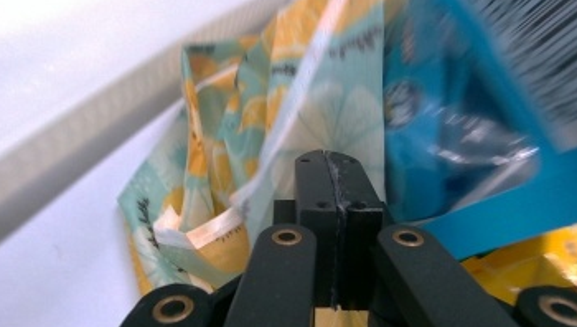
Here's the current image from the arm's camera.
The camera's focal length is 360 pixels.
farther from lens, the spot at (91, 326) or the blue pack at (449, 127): The spot at (91, 326).
